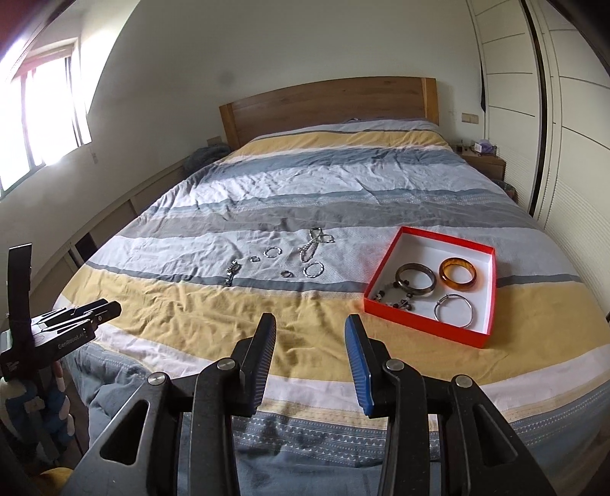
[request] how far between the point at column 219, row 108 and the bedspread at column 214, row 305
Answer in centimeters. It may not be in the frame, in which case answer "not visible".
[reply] Around 205.9 cm
